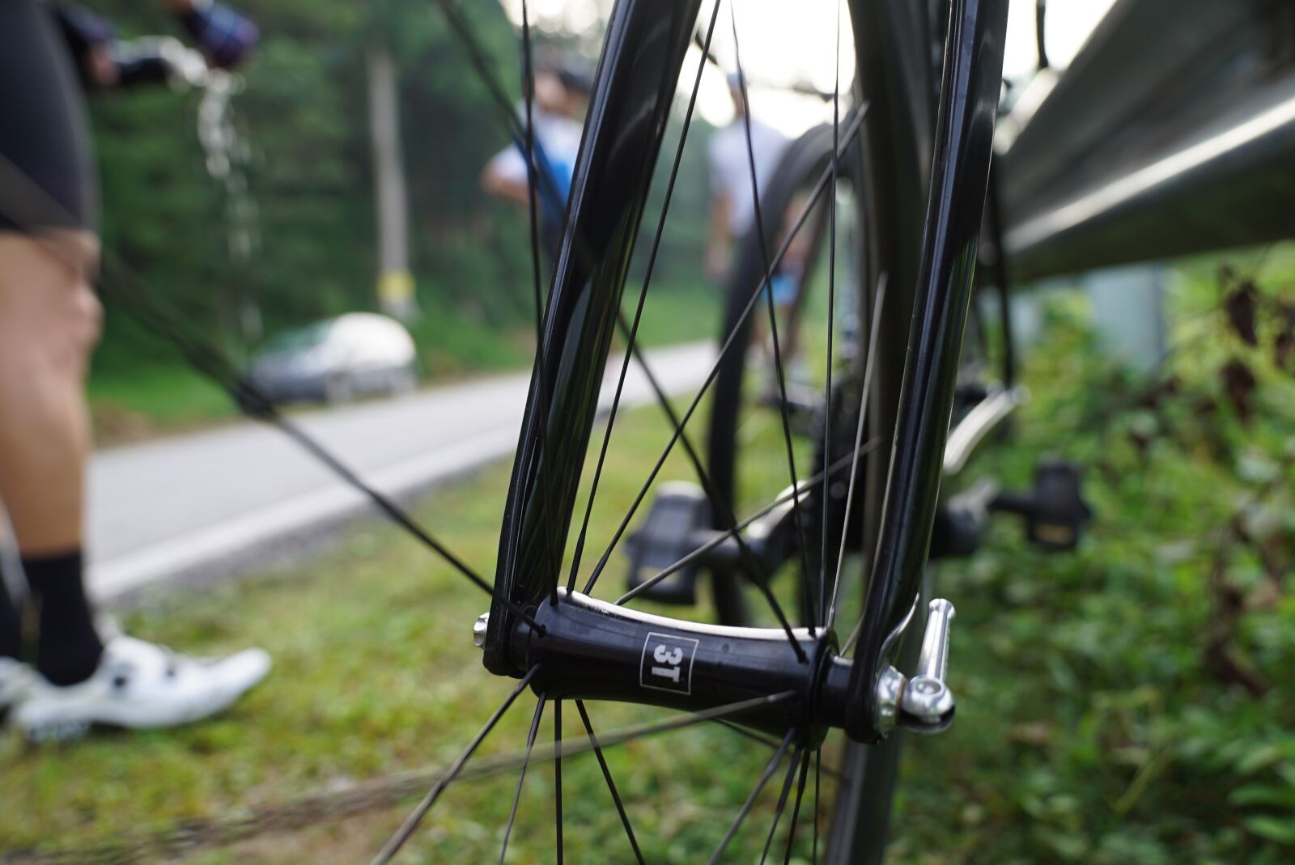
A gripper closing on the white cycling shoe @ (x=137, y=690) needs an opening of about 0.09 m.
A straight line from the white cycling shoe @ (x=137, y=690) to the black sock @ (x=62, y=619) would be 0.10 m long.
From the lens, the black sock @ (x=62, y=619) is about 1.32 m away.
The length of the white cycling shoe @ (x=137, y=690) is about 0.26 m.
